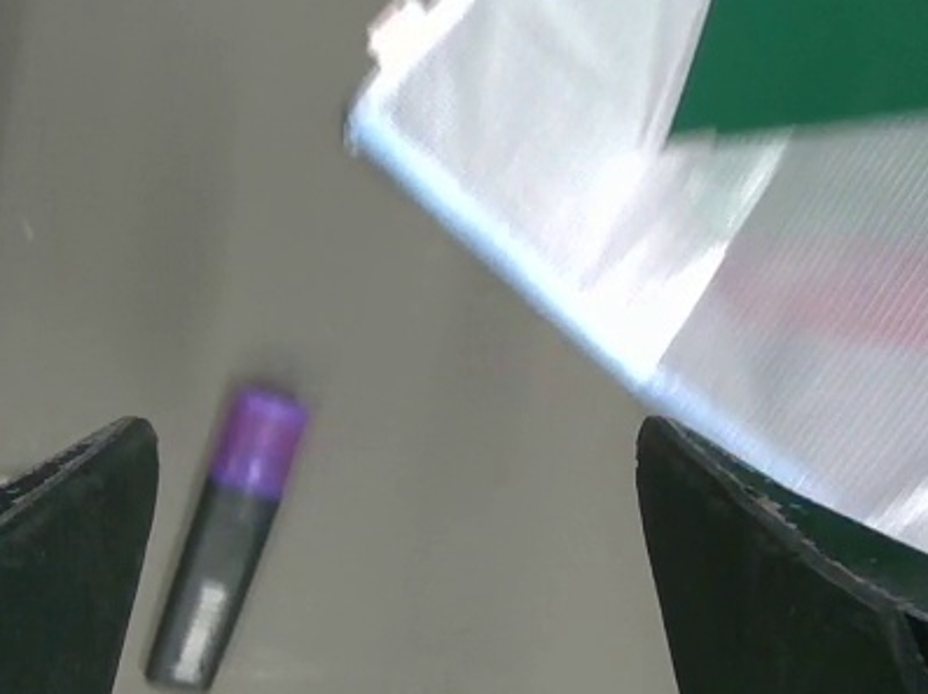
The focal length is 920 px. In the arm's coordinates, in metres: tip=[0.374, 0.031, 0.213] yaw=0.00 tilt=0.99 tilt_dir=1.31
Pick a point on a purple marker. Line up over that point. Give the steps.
Purple marker: at (260, 435)
Where the gripper would land: (207, 400)
Offset right in the picture ≈ 0.016 m
Offset up in the picture ≈ -0.012 m
Picture right, in the arm's axes = (cos(yaw), sin(yaw)) = (cos(0.00), sin(0.00)) = (1.000, 0.000)
Picture up, in the arm's axes = (-sin(yaw), cos(yaw)) = (0.000, 1.000)
Move = offset right × picture right + offset up × picture up = 0.016 × (1.000, 0.000) + (-0.012) × (0.000, 1.000) = (0.016, -0.012) m
Target = tip + move = (0.374, 0.031) + (0.016, -0.012) = (0.390, 0.019) m
Distance to move = √(0.016² + (-0.012)²) = 0.02000 m
Lined up before the move (within 0.02 m)? 0.02000 ≥ 0.02, so no
